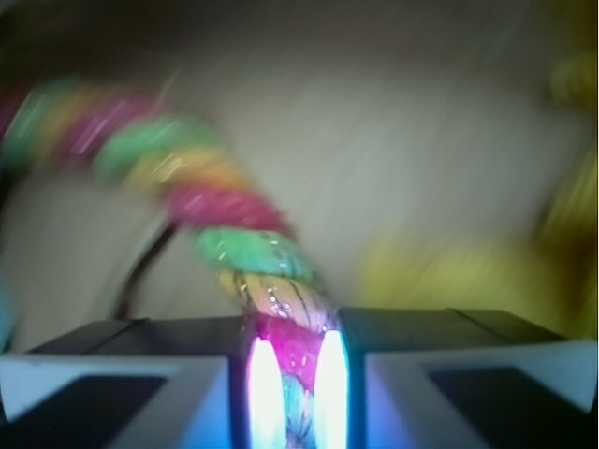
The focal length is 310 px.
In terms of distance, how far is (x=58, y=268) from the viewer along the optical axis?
7.6 cm

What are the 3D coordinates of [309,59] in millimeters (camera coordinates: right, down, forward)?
(6, -39, 70)

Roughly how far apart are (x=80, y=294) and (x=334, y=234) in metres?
0.06

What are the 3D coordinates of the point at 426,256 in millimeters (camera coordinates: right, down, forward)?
(29, 6, 62)

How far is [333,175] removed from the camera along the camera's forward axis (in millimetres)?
67

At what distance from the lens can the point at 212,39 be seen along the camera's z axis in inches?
2.87

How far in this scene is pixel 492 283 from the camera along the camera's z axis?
0.06m

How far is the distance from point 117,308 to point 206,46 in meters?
0.07

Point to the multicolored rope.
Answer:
(234,243)

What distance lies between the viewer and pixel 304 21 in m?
0.07

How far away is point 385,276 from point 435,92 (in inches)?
1.61

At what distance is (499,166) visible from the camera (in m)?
0.06

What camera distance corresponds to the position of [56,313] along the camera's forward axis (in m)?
0.07

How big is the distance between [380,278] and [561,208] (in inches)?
1.54

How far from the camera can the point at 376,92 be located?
0.07 metres
